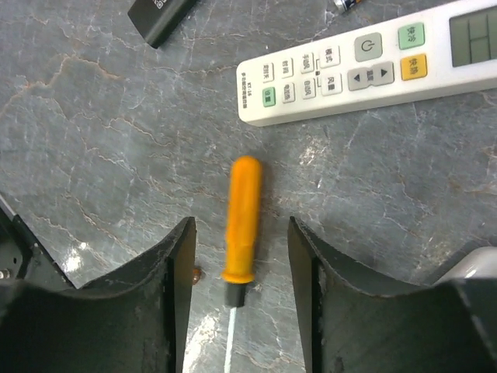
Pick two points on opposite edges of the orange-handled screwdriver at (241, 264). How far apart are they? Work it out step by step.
Physical span: about 1.5 cm
Edges: (226, 263), (251, 265)
Span in the image = sqrt((251 - 226)^2 + (265 - 263)^2) = 25 px
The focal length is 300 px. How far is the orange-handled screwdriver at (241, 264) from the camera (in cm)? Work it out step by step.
Distance = focal length * physical span / span in the image = 300 * 1.5 / 25 = 18.0 cm
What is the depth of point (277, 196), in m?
0.182
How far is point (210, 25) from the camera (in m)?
0.204
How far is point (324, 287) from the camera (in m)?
0.081
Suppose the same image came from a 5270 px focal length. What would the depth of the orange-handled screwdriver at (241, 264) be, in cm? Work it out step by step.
Distance = focal length * physical span / span in the image = 5270 * 1.5 / 25 = 316.2 cm
